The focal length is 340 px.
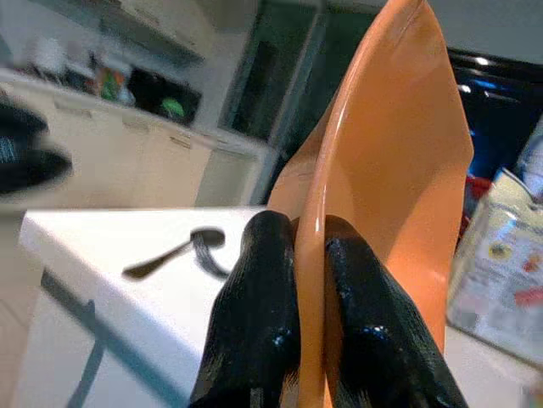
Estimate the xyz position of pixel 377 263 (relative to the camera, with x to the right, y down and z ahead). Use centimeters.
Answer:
(2.1, 1.3, 6.9)

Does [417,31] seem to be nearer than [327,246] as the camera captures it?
No

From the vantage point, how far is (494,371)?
37.4 centimetres

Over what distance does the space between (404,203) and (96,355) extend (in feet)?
0.889

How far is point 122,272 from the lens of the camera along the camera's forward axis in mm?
297

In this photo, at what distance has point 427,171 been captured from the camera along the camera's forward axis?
0.176 meters

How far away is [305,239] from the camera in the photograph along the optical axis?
7.4cm

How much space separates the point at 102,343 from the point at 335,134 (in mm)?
283

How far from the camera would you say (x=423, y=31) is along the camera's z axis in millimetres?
112

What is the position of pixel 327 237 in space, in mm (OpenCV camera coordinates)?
(12, 8, 75)

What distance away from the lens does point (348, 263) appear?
68 mm

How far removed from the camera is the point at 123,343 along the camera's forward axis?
26.4 cm

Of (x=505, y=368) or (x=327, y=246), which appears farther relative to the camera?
(x=505, y=368)

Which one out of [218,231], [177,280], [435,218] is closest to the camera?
[435,218]

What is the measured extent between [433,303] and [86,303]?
26.7 centimetres

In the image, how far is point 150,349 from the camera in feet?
0.812

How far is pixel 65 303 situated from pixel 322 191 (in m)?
0.313

